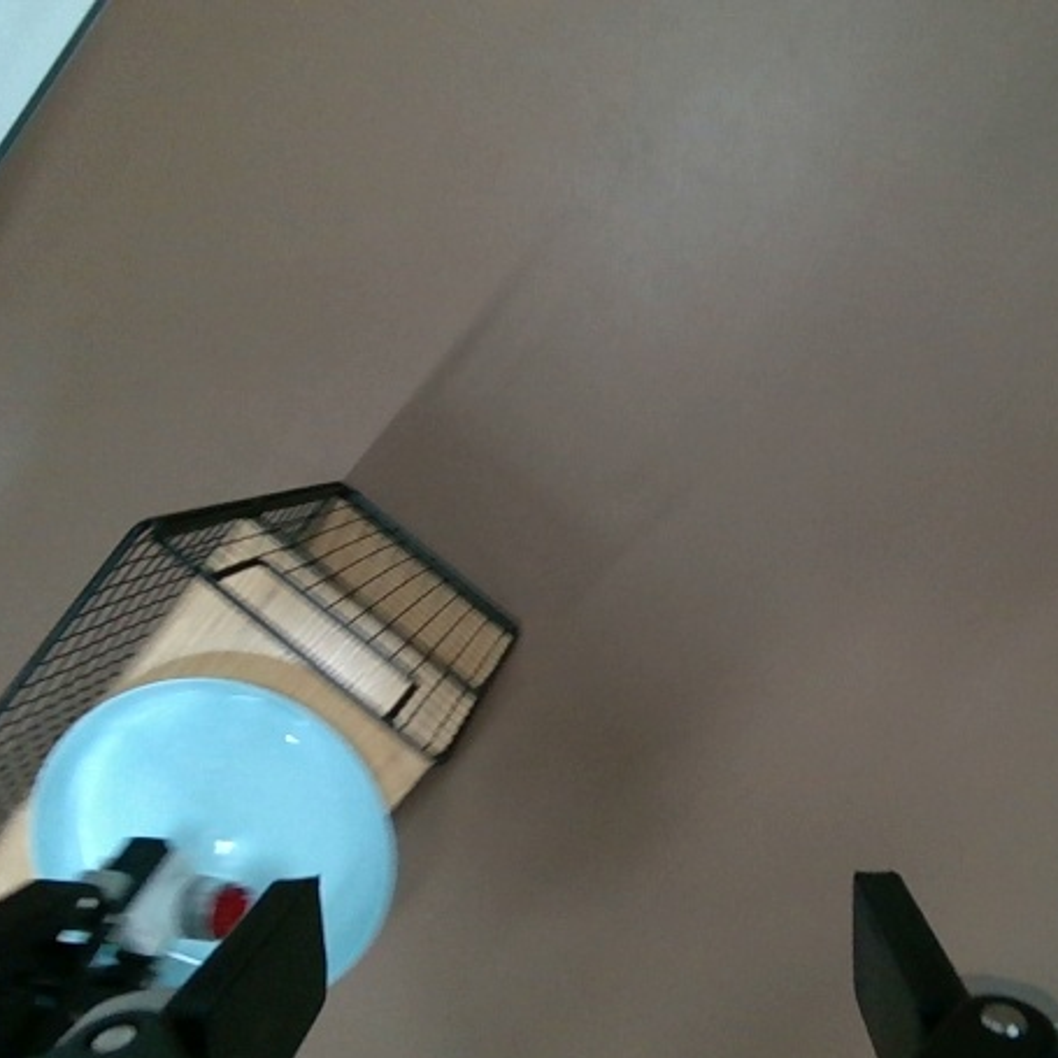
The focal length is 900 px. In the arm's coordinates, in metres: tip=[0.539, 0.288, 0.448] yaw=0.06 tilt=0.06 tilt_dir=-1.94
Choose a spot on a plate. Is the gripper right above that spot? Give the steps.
Plate: at (154, 801)
Spot straight below the gripper: (642, 535)
Offset right in the picture ≈ -0.249 m
Offset up in the picture ≈ -0.113 m
Picture right, in the arm's axes = (cos(yaw), sin(yaw)) = (cos(0.06), sin(0.06)) = (0.998, 0.060)
Picture up, in the arm's axes = (-sin(yaw), cos(yaw)) = (-0.060, 0.998)
Move = offset right * picture right + offset up * picture up = -0.249 * (0.998, 0.060) + (-0.113) * (-0.060, 0.998) = (-0.242, -0.128) m
Target = tip + move = (0.539, 0.288) + (-0.242, -0.128) = (0.297, 0.160) m
Distance to move = sqrt((-0.242)^2 + (-0.128)^2) = 0.274 m
Lined up (within 0.02 m)? 0.274 >= 0.02, so no
